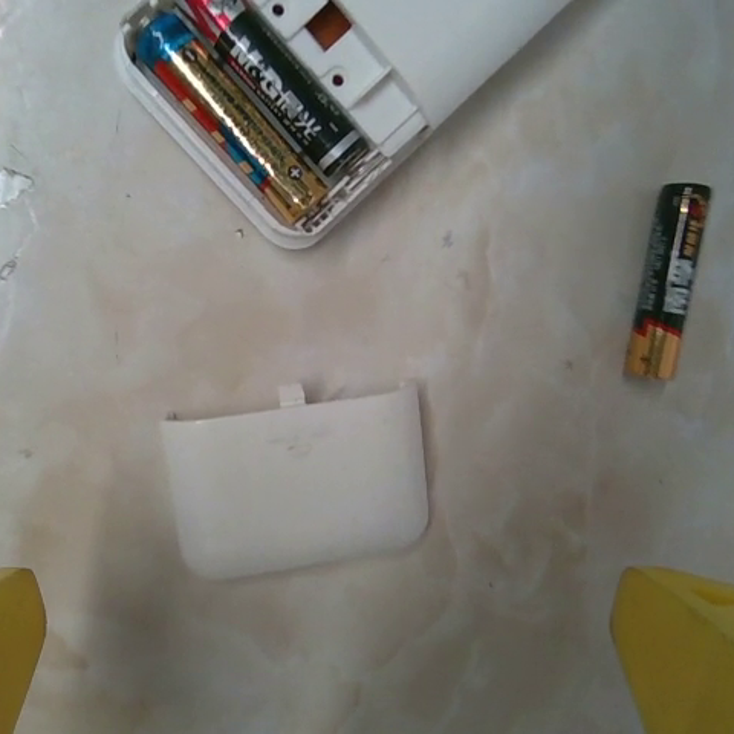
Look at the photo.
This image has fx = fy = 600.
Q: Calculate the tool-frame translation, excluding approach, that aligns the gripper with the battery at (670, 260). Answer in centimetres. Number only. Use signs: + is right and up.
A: 7.4, 3.8
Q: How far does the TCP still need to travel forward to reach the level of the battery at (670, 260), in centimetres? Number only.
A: 5.8
